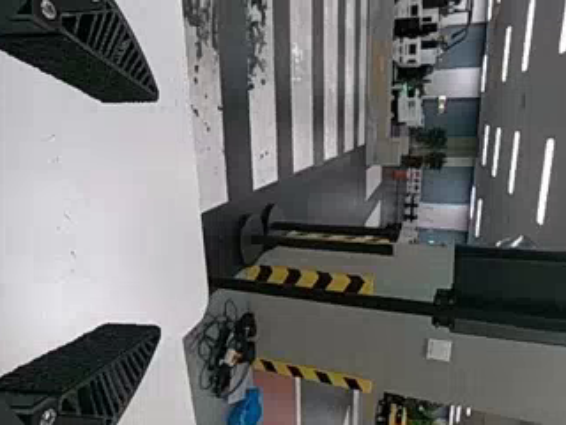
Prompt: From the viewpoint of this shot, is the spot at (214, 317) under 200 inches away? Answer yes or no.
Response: Yes.

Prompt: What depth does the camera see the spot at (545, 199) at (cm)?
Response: Roughly 533.6 centimeters.

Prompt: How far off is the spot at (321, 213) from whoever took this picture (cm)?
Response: Roughly 401.3 centimeters.

